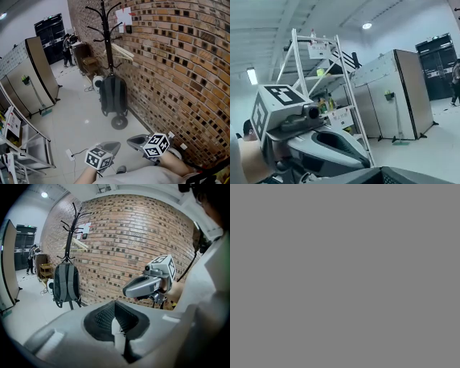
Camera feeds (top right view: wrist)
How far into the scene is the surface at <386, 115>, counting from the camera? No need to be exact. Reply in plain English. Answer: Maybe 2.4 meters.
Depth to the surface at <314, 65>, please. No need to be exact. Reply in plain English. Answer: The camera is 2.2 meters from the surface at <314, 65>.
Looking at this photo, would you say the surface at <414, 99> is nearer to the camera than the surface at <300, 161>? Answer: no
Which object has the greater depth, the surface at <367, 119> or the surface at <276, 122>? Reply in plain English. Answer: The surface at <367, 119> is further away.
I'd like the distance from the camera to the surface at <310, 69>. No need to be exact. Reply in plain English. Answer: Depth: 2.3 meters.
Find the real distance, not the image one, between the surface at <276, 122> and the surface at <310, 69>. No need to be exact. Reply in plain English. Answer: Somewhere around 2.2 meters.
Tell me the distance between the surface at <386, 115> and the surface at <314, 65>. No need to be exact. Reply in plain English. Answer: Roughly 1.7 meters.
